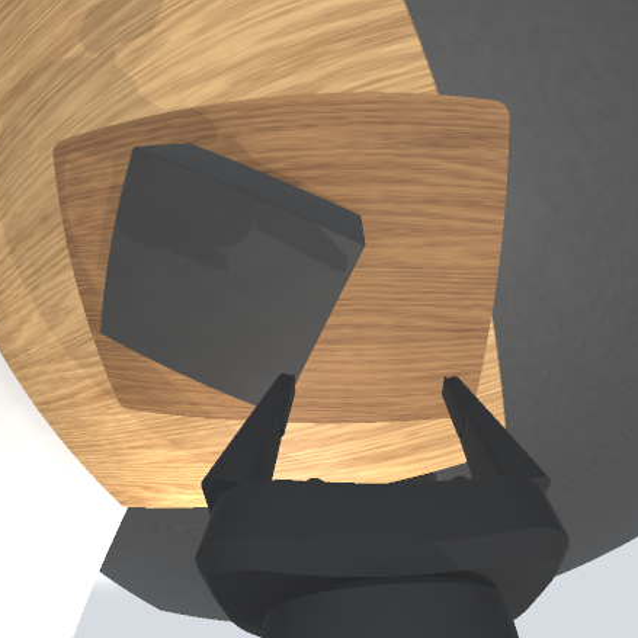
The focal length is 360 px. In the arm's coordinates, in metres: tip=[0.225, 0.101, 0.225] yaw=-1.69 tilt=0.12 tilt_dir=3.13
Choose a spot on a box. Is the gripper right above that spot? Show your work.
Box: at (223, 268)
Spot straight below the gripper: (359, 258)
Gap right in the picture ≈ -0.096 m
Gap up in the picture ≈ 0.024 m (measured in the arm's xy plane; from this camera angle, the point appears below the landing spot)
Picture right, in the arm's axes = (cos(yaw), sin(yaw)) = (cos(-1.69), sin(-1.69)) = (-0.119, -0.993)
Picture up, in the arm's axes = (-sin(yaw), cos(yaw)) = (0.993, -0.119)
Move = gap right · picture right + gap up · picture up = -0.096 · (-0.119, -0.993) + 0.024 · (0.993, -0.119) = (0.035, 0.092) m
Goal = tip + move = (0.225, 0.101) + (0.035, 0.092) = (0.260, 0.193) m
Distance to move = √(0.035² + 0.092²) = 0.098 m
Lined up (within 0.02 m)? 0.098 ≥ 0.02, so no
